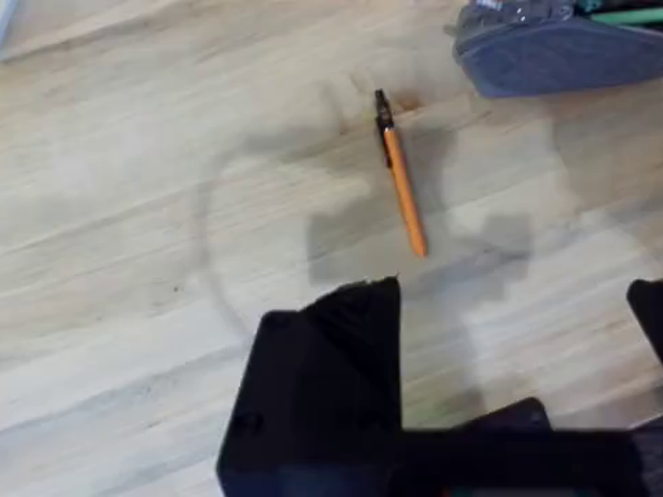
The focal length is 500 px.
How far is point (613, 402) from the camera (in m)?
0.491
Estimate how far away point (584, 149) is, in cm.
45.2
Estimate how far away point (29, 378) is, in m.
0.423
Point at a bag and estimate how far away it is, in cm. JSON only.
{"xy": [593, 50], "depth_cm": 36.6}
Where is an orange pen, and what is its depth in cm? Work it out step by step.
Location: (402, 174)
Edges: (377, 92), (422, 255)
Apparent span = √((422 - 377)² + (255 - 92)²) = 169 px
Physical span ≈ 14.3 cm
Depth = focal length × physical span / apparent span = 500 × 14.3 / 169 = 42.3 cm
